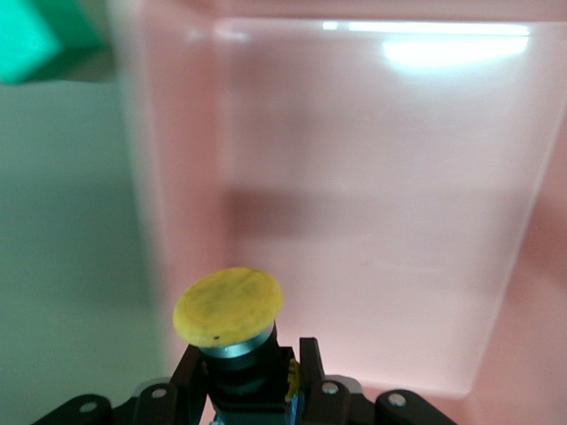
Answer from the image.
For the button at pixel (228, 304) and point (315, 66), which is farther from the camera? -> Point (315, 66).
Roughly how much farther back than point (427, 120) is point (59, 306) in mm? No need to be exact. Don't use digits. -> One hundred twenty-four millimetres.
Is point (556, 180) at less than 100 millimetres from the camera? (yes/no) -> No.
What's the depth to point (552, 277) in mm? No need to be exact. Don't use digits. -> Two hundred thirty-two millimetres.
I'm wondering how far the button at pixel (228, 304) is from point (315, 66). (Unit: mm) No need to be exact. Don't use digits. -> One hundred seventy-four millimetres.
